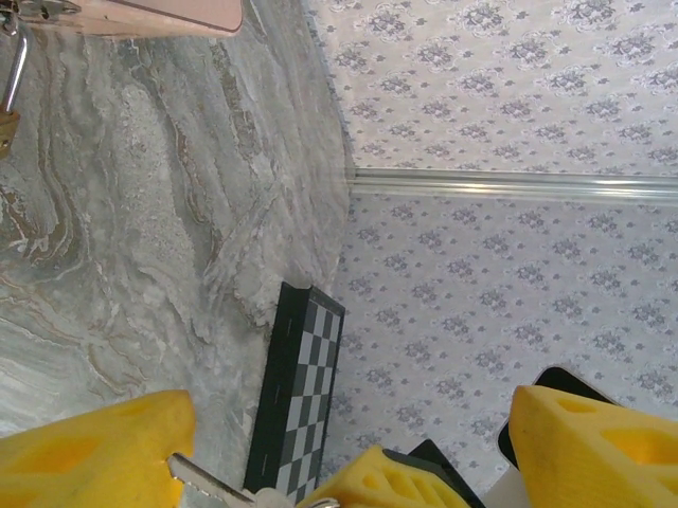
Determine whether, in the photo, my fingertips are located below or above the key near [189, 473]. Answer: above
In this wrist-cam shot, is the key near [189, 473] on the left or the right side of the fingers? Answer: left
